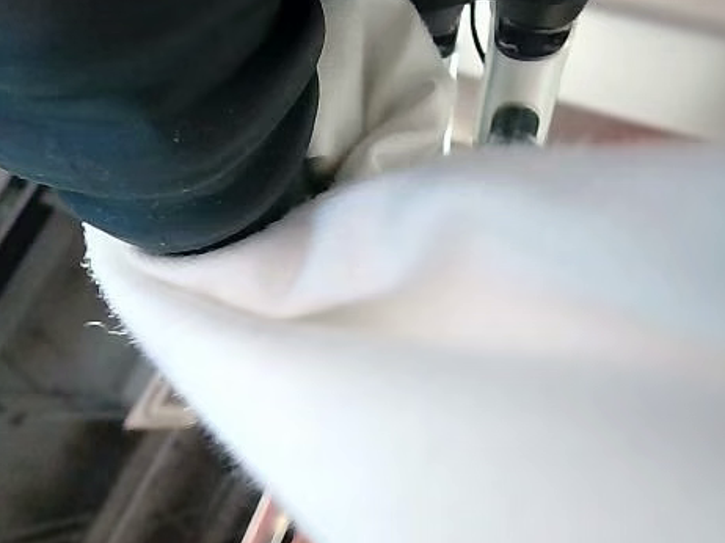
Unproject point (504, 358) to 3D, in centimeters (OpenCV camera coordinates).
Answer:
(2.3, 1.4, 8.1)

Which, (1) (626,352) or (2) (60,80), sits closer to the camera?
(2) (60,80)

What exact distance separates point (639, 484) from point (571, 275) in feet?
0.10

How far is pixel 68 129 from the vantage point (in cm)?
5.9

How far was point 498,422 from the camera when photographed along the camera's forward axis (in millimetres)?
77

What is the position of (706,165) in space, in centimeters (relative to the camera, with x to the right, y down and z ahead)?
(5.3, -1.6, 8.0)

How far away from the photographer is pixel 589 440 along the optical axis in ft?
0.24

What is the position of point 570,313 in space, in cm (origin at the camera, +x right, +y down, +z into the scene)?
(3.3, 0.7, 8.0)

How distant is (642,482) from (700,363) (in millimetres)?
21

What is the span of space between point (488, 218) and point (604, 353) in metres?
0.03

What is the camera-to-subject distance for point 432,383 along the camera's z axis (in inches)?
3.13

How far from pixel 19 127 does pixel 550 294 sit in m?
0.08

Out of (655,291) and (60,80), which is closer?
(60,80)

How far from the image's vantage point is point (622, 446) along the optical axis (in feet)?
0.24

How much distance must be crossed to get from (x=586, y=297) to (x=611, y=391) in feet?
0.05

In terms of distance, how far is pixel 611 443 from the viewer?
0.07 meters

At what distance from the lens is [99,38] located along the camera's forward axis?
48 millimetres

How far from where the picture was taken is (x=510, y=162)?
0.09 m

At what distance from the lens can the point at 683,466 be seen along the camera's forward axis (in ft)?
0.23
